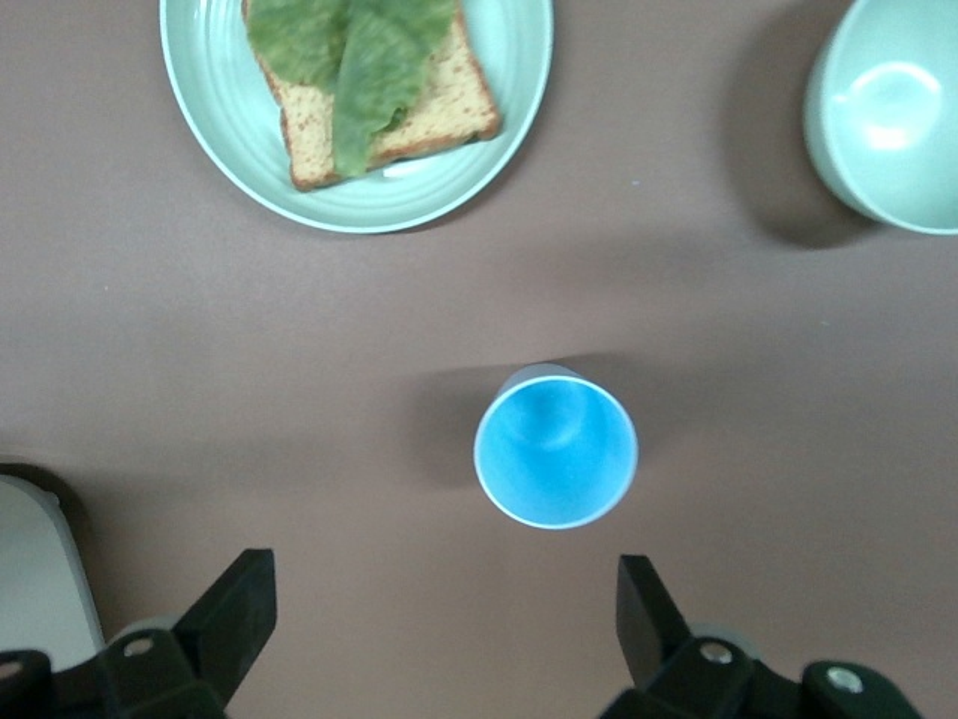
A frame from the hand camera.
Query: Suppose the picture is shown in a mirror. Does the green bowl located at (883, 86) then appear on the right?
Result: No
Query: If the camera pans left, does the green bowl located at (883, 86) leave the frame later or earlier than whatever is at the centre right now?
Result: Earlier
